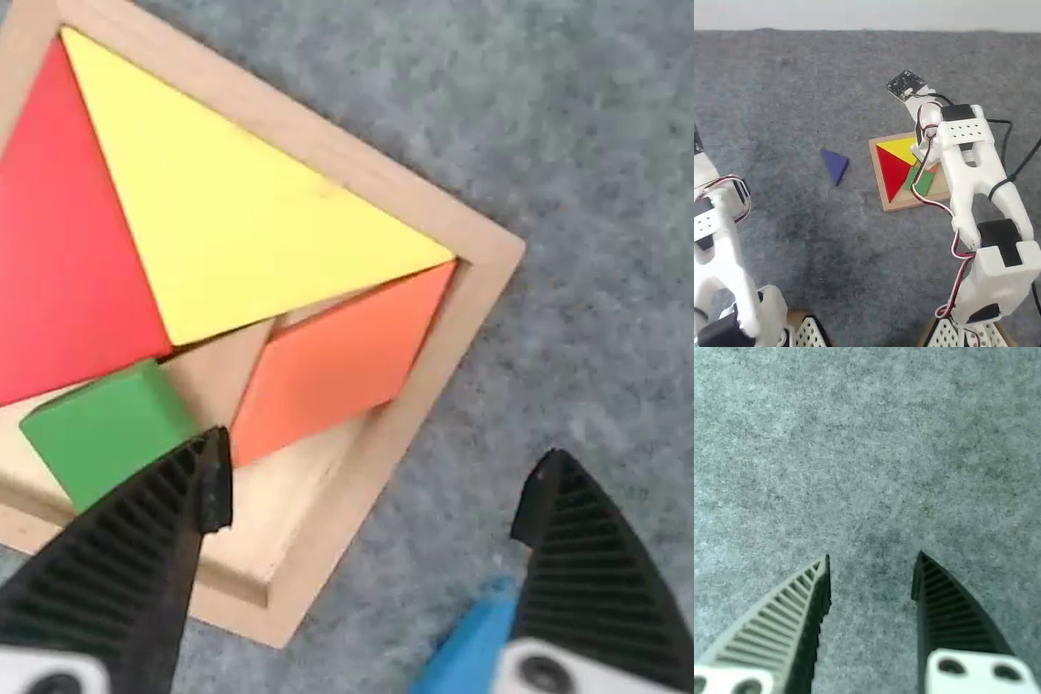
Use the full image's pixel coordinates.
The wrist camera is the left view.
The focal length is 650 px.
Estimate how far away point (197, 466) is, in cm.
11.1
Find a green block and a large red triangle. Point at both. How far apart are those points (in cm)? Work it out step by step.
Green block: at (107, 425), depth ≈ 14.5 cm
Large red triangle: at (29, 303), depth ≈ 14.3 cm
Offset in the image plane ≈ 3.2 cm
Depth offset = 14.5 − 14.3 = 0.2 cm
Straight-line distance = √(offset in the image plane² + depth offset²) = √(3.2² + 0.2²) = 3.2 cm
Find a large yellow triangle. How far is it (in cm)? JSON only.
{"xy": [230, 218], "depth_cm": 14.4}
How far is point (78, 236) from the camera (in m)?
0.141
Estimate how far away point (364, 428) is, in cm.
16.6
